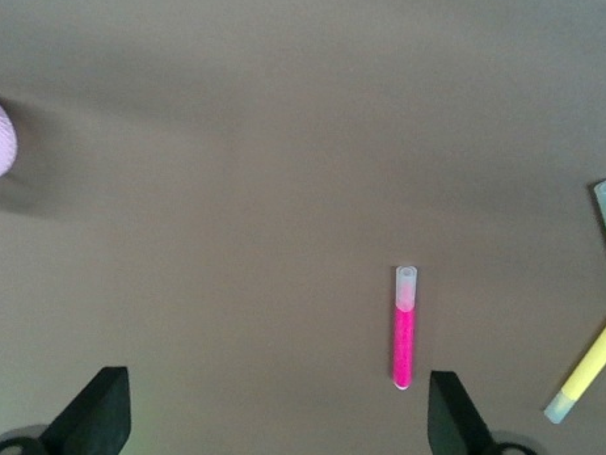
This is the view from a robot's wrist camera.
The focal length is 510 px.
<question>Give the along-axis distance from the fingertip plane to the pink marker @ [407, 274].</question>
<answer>230 mm.</answer>
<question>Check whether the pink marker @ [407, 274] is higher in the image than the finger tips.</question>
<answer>Yes.</answer>
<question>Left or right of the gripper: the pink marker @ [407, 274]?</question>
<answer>Right.</answer>
